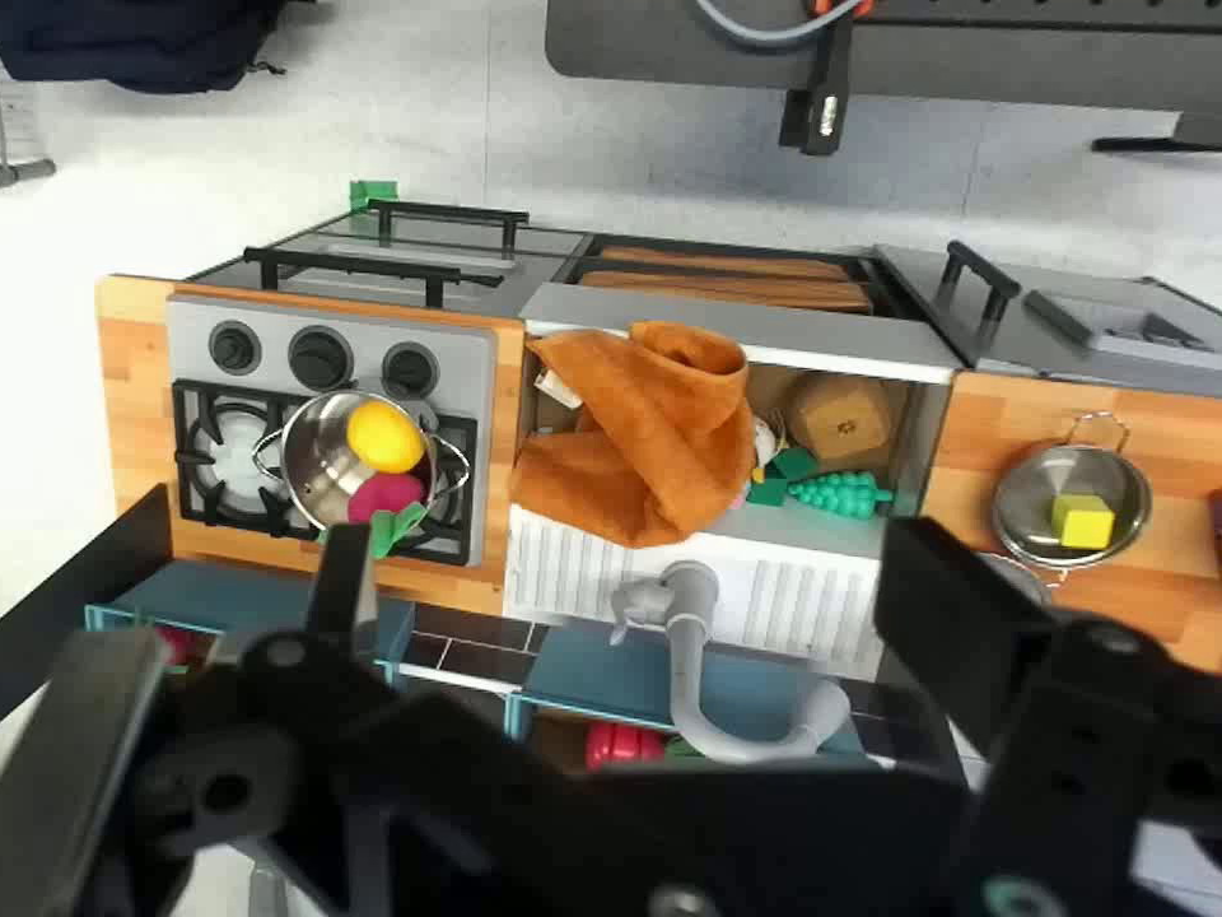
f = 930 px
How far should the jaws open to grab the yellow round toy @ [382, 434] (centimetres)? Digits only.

6.3

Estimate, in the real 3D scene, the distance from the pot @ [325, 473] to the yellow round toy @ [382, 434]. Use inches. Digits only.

3.3

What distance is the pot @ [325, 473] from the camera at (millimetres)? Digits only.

774

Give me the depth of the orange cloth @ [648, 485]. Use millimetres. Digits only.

723

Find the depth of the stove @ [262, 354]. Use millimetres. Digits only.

801

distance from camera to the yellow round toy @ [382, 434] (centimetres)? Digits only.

71.6

